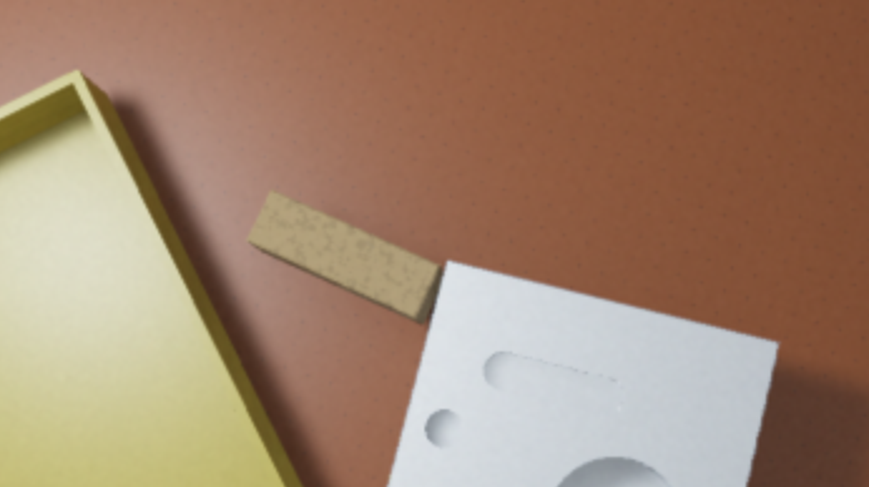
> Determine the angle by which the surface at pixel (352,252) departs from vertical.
approx. 90°
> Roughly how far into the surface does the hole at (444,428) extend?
approx. 6 mm
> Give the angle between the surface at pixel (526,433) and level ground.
approx. 0°
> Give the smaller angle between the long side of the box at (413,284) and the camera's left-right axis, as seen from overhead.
approx. 25°
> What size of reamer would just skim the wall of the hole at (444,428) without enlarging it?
approx. 12 mm
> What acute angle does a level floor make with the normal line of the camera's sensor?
approx. 78°
